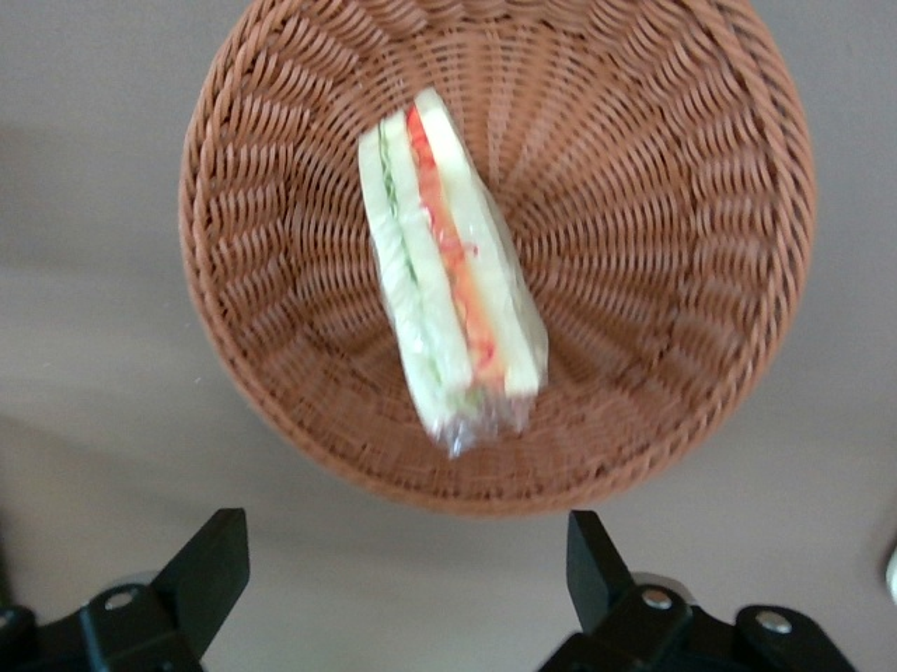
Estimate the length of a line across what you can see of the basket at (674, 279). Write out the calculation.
Actual size ≈ 29.2 cm
Edges: (182, 258), (809, 258)
Apparent size = 809 − 182 = 627 px
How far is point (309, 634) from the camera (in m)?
0.443
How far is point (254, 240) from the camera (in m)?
0.286
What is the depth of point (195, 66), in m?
0.280
